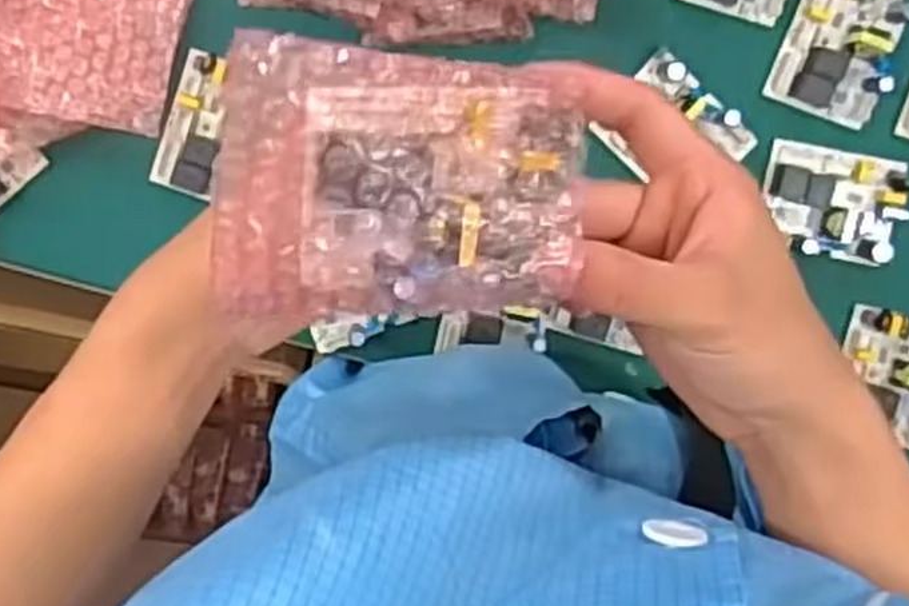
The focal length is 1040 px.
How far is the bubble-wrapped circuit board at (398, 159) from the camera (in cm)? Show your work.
Opposite edges: (213, 175), (581, 175)
Physical span ≈ 11.2 cm
Apparent span = 581 − 213 = 368 px
Distance from the camera = focal length × physical span ÷ apparent span = 1040 × 11.2 ÷ 368 = 31.7 cm
